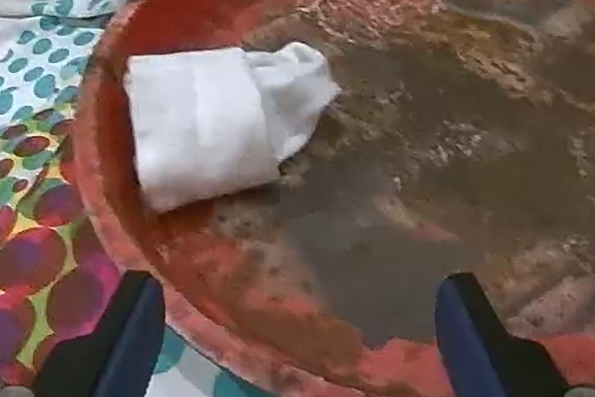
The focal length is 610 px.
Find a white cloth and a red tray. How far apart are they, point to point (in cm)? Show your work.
White cloth: at (217, 118), depth ≈ 21.8 cm
Red tray: at (562, 113), depth ≈ 25.6 cm
Gap across the image ≈ 14.9 cm
Depth gap = 25.6 - 21.8 = 3.8 cm
Total distance = √(gap across the image² + depth gap²) = √(14.9² + 3.8²) = 15.4 cm
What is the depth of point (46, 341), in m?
0.201
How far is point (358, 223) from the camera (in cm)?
22.7
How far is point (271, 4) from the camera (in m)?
0.344
